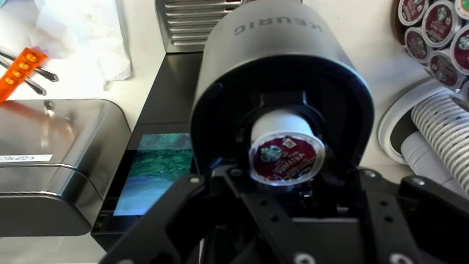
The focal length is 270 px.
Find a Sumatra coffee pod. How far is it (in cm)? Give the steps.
Position in the image: (287, 152)
Edges: (286, 110), (286, 185)
Size in the image = 185 - 110 = 75 px
Physical size ≈ 4.5 cm
Distance from the camera = focal length * physical size / size in the image = 270 * 4.5 / 75 = 16.2 cm
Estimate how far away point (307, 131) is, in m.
0.144
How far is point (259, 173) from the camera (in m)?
0.157
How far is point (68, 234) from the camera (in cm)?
42.7
